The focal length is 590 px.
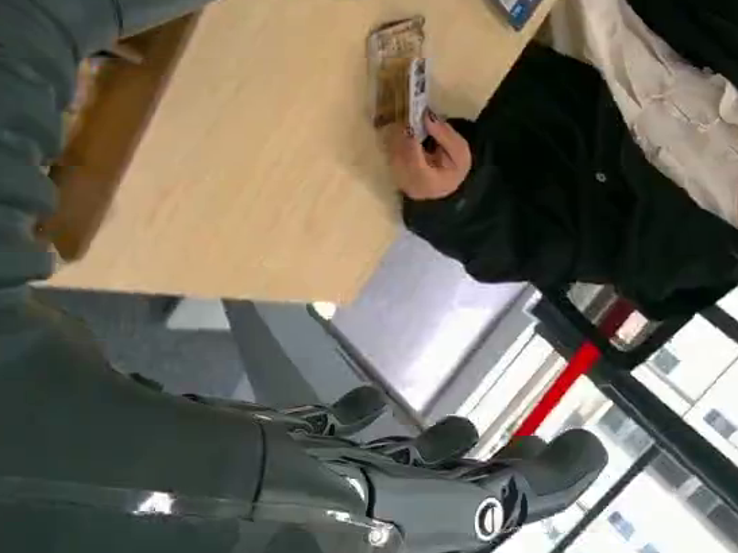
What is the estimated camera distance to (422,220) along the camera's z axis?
671mm

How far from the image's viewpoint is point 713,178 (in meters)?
0.679

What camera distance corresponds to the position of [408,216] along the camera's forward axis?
0.679m

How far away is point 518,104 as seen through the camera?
2.514 feet

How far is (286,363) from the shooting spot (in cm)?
142.3

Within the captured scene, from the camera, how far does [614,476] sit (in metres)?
3.282

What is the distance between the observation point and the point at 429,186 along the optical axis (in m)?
0.617

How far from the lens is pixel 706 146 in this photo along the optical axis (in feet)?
2.230

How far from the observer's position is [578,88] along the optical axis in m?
0.751
